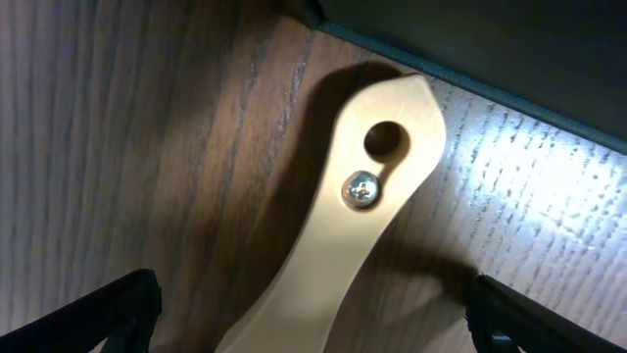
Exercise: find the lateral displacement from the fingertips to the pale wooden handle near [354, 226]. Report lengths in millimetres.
Right: 11 millimetres.
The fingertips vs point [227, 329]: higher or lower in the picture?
Higher.
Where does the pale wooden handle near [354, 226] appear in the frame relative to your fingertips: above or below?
Above.
